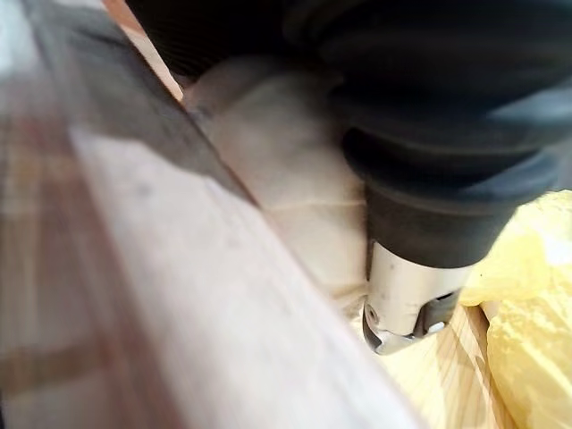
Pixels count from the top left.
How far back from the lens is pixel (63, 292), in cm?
approx. 5.4cm
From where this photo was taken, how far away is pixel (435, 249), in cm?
approx. 6.5cm
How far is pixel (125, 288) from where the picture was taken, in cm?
approx. 5.4cm
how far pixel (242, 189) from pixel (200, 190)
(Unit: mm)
approx. 11mm
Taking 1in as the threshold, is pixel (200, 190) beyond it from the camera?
yes
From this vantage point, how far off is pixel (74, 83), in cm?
approx. 7.9cm
